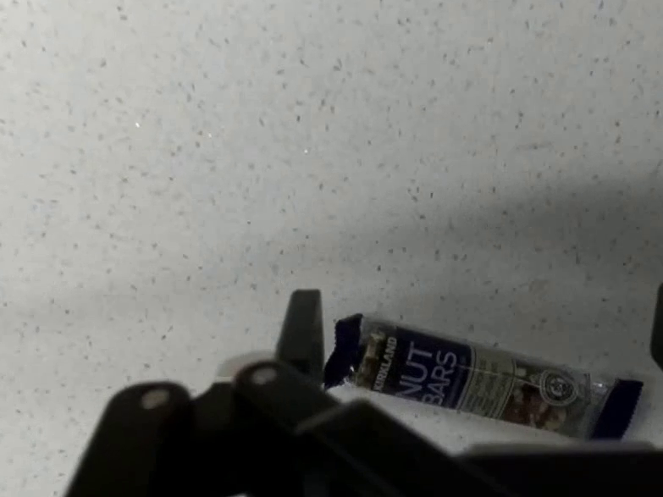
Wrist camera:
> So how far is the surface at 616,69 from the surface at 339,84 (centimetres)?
Roughly 12.7 cm.
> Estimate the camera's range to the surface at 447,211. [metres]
It's about 0.301 m away.
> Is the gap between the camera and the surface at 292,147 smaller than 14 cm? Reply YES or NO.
NO.
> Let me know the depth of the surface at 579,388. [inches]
Around 12.2 in.
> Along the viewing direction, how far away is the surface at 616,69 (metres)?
Looks like 0.274 m.
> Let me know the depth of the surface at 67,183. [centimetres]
31.3 cm, roughly.
